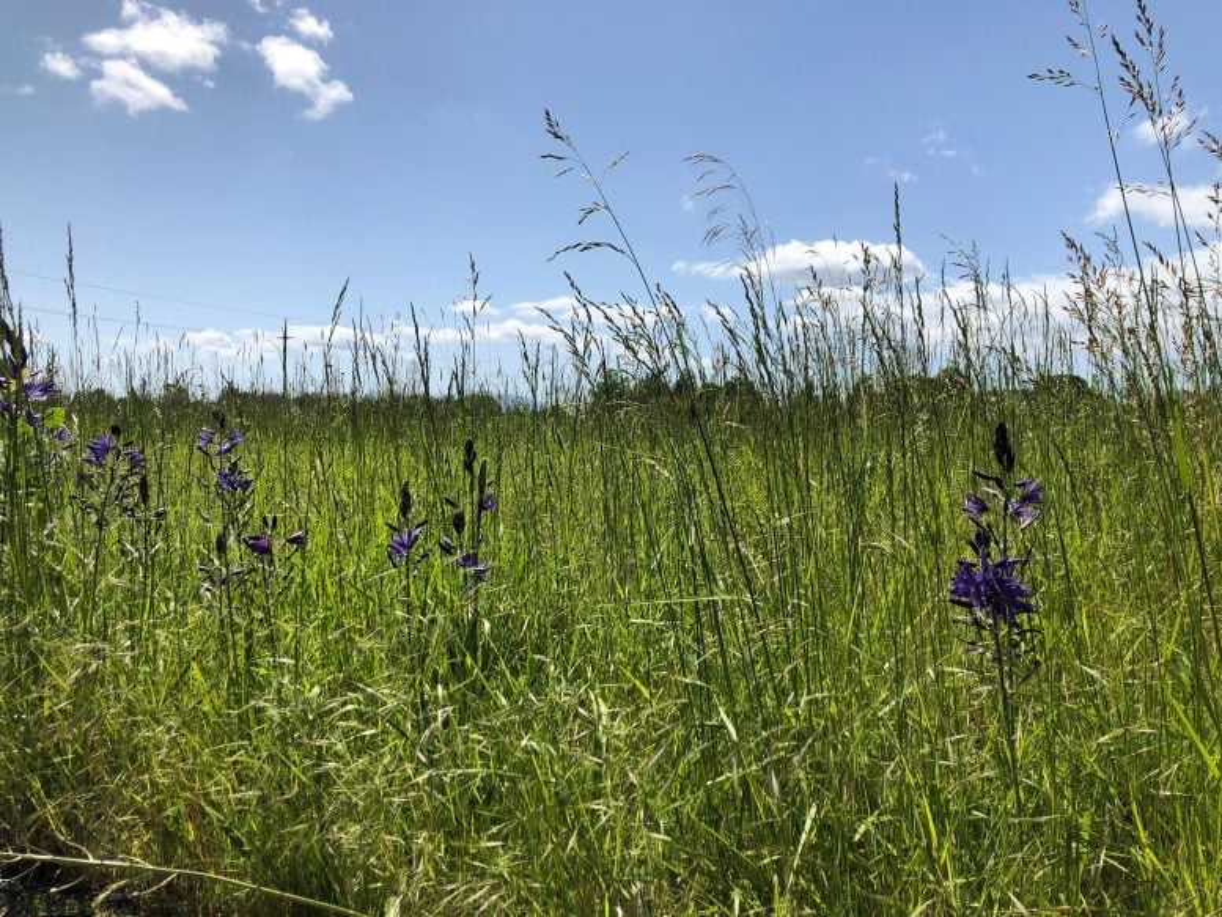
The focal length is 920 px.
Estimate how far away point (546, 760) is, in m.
0.979
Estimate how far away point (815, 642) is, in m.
1.052
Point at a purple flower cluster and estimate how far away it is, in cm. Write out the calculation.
Location: (997, 565)
Edges: (997, 662), (1001, 423)
Apparent size = √((1001 − 997)² + (662 − 423)²) = 239 px
Real size ≈ 23.9 cm
Distance from the camera = focal length × real size ÷ apparent size = 920 × 23.9 ÷ 239 = 92.0 cm
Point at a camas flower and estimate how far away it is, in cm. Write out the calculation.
Location: (991, 589)
Edges: (955, 571), (1034, 609)
Apparent size = √((1034 − 955)² + (609 − 571)²) = 88 px
Real size ≈ 8.5 cm
Distance from the camera = focal length × real size ÷ apparent size = 920 × 8.5 ÷ 88 = 88.9 cm
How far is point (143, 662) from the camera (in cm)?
128.0
